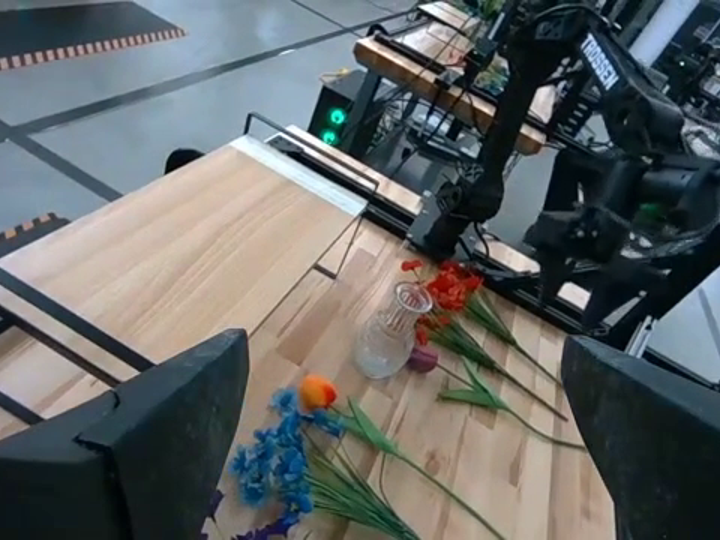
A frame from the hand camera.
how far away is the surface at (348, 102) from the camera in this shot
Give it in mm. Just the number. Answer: 2272
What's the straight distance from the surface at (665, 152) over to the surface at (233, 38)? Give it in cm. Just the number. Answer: 369.3
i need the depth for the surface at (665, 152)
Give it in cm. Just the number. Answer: 51.7
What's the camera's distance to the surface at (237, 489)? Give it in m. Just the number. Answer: 0.472
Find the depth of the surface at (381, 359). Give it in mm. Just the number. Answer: 621
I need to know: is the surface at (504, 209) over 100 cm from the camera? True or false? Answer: True
